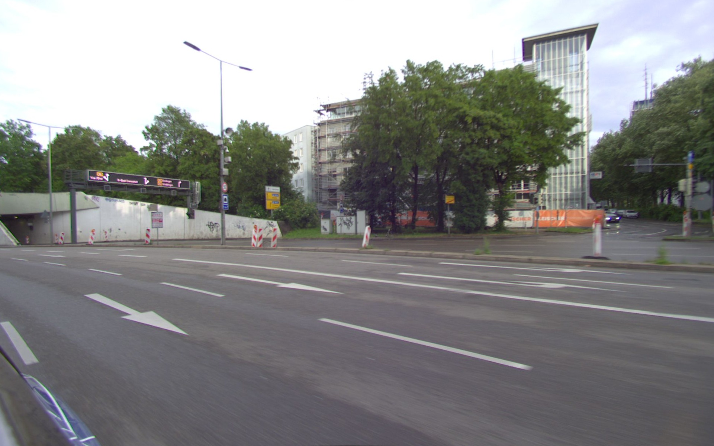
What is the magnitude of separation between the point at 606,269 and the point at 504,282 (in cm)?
354

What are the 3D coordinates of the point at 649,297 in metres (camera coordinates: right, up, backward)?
(4.96, -1.23, -6.18)

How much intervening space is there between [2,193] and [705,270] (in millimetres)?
83690

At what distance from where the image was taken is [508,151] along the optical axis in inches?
1286

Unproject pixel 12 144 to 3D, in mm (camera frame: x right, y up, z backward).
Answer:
(-59843, 13247, -65556)

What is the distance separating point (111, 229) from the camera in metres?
53.4

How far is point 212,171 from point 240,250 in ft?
106

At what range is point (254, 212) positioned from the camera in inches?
1583

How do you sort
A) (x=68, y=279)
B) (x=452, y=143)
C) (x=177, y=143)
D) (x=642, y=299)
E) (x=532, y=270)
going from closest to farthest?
(x=642, y=299) → (x=532, y=270) → (x=68, y=279) → (x=452, y=143) → (x=177, y=143)

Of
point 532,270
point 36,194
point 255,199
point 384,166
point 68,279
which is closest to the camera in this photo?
point 532,270

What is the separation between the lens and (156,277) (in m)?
10.2

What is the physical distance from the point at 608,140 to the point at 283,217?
62.5m

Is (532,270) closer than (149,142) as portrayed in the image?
Yes

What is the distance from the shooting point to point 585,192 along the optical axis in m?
44.6

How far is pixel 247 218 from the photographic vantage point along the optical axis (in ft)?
131

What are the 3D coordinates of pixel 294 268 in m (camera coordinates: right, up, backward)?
(-1.67, -1.33, -10.82)

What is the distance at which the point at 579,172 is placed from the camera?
44628mm

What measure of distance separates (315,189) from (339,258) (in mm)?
51012

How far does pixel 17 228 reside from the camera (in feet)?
228

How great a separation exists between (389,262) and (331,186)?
155ft

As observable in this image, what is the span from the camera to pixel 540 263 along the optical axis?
1073cm

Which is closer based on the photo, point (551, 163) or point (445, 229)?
point (551, 163)

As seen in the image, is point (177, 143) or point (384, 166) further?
point (177, 143)
